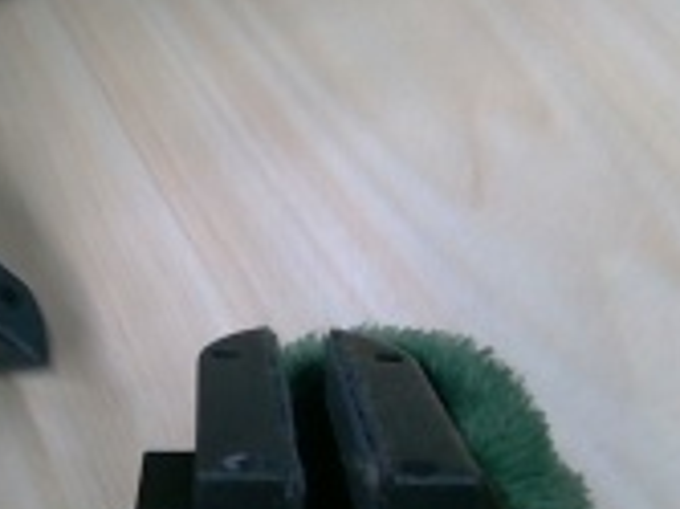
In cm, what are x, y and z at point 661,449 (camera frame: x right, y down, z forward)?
(4.8, 3.0, 14.0)

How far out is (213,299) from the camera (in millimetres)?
149

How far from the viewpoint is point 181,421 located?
0.136 m

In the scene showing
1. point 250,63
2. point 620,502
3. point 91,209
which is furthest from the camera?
point 250,63

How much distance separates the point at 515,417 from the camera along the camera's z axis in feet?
0.353

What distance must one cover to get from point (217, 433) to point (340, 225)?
8.3cm

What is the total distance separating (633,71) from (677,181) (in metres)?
0.026

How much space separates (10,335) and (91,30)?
0.083m

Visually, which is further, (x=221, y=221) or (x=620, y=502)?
(x=221, y=221)

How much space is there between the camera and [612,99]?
0.581 ft

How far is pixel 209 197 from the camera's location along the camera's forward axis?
0.160 meters

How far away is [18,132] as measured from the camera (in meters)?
0.165

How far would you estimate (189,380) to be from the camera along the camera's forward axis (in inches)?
5.52

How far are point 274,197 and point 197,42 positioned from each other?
41 mm

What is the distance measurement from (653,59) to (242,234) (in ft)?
0.287

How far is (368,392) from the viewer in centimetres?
8.9

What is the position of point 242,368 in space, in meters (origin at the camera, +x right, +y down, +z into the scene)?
(-0.010, 0.012, 0.092)

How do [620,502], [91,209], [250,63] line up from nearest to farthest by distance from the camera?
[620,502] < [91,209] < [250,63]

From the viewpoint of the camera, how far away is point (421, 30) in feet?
0.604

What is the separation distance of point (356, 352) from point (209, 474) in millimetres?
30

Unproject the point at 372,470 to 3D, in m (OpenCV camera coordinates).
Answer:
(0.003, 0.019, 0.076)

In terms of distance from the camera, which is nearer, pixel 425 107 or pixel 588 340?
pixel 588 340

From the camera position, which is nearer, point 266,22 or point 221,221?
point 221,221
